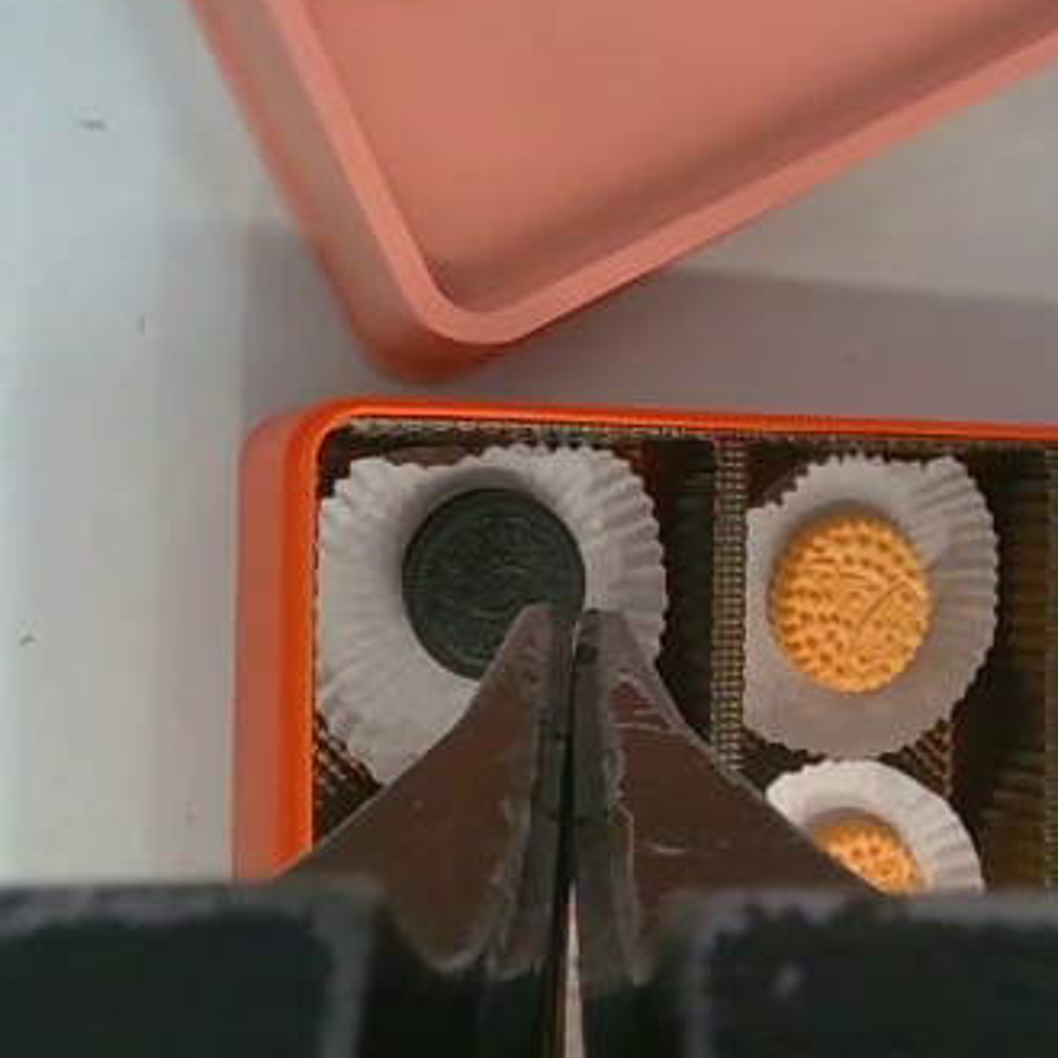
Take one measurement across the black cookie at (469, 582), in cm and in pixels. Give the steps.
Physical size ~ 4.4 cm
Edge pixels: (410, 621), (562, 524)
Size in pixels = sqrt((562 - 410)**2 + (621 - 524)**2) = 180 px
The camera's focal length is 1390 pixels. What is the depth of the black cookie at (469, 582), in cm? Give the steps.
Depth = focal length * physical size / size in pixels = 1390 * 4.4 / 180 = 34.0 cm
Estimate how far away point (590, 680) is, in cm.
11.9
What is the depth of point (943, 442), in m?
0.356
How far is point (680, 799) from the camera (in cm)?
9.2
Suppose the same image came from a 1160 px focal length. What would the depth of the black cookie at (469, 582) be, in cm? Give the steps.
Depth = focal length * physical size / size in pixels = 1160 * 4.4 / 180 = 28.4 cm
